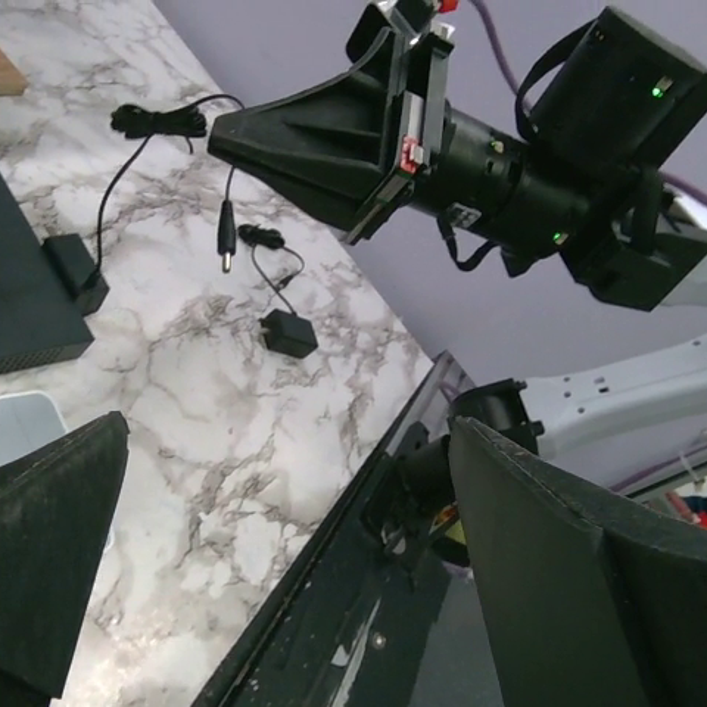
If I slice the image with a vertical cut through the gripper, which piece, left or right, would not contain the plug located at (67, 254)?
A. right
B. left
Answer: A.
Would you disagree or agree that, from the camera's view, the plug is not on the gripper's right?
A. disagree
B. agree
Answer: B.
